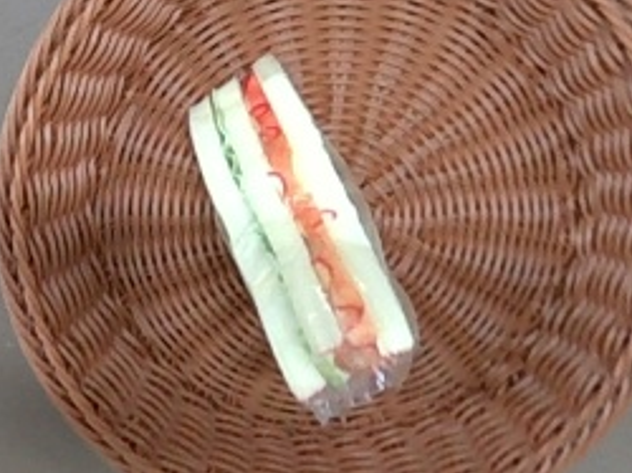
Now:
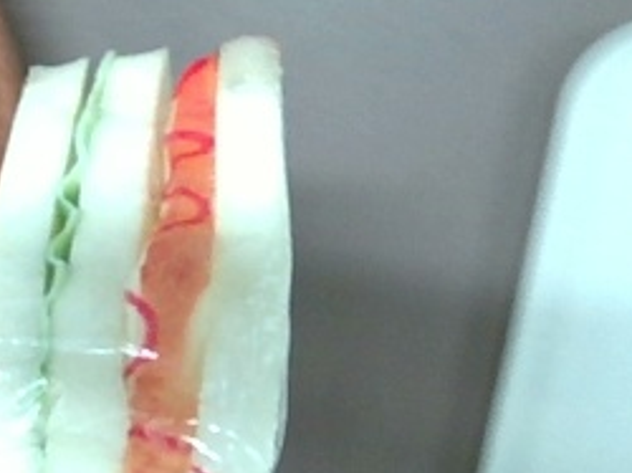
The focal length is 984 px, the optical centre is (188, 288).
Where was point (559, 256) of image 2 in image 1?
out of view
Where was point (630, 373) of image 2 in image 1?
out of view
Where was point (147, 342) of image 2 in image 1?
out of view
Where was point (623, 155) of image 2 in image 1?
out of view
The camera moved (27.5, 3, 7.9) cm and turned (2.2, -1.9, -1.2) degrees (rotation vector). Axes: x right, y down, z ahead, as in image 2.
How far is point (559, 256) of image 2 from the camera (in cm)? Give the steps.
Match in image 1: out of view, so can't triangulate
Depth: about 34.9 cm
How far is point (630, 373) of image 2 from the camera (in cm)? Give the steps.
Match in image 1: out of view, so can't triangulate
Depth: about 35.5 cm
